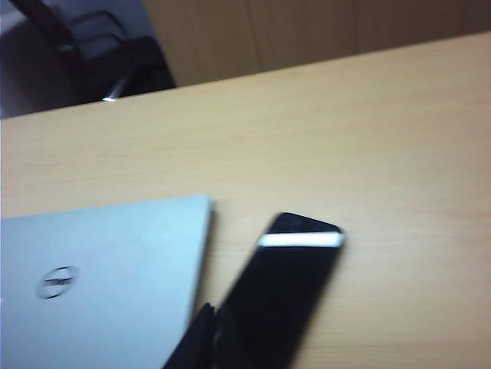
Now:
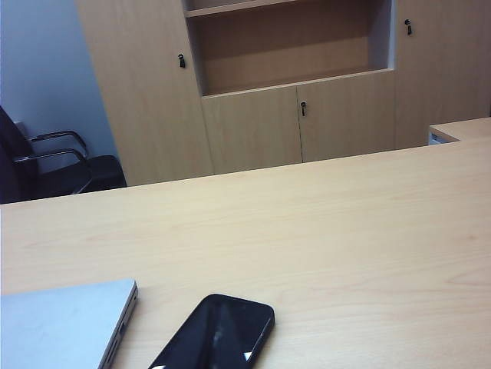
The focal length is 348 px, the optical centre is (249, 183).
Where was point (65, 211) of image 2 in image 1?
[126, 116]
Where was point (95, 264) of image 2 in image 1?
[168, 176]
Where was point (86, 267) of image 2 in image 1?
[160, 178]
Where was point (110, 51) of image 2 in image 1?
out of view
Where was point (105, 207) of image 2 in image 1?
[163, 113]
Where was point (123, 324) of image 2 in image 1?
[206, 236]
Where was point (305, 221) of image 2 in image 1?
[369, 132]
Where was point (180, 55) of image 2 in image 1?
out of view
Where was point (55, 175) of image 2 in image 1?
[98, 61]
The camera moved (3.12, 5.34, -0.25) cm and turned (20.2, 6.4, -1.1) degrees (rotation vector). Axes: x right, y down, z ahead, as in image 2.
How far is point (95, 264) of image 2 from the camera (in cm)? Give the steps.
Match in image 1: (168, 176)
Lens distortion: small
With the camera's turn undone = (168, 176) rotated by (-20.2, -6.4, 1.1) degrees = (118, 303)
Shift in y = 303 − 264 = 39 px
Pixels from centre = 303 − 183 = 120 px
Depth = (focal length × move down − pixels from centre × move ahead) ÷ shift = (348 × 5.34 − 120 × (-0.25)) ÷ 39 = (1858.32 − (-30)) ÷ 39 = 1888.32 ÷ 39 = 48.4 cm
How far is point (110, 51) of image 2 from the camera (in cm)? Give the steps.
Match in image 1: out of view, so can't triangulate
Depth by eye ≈ 174.5 cm
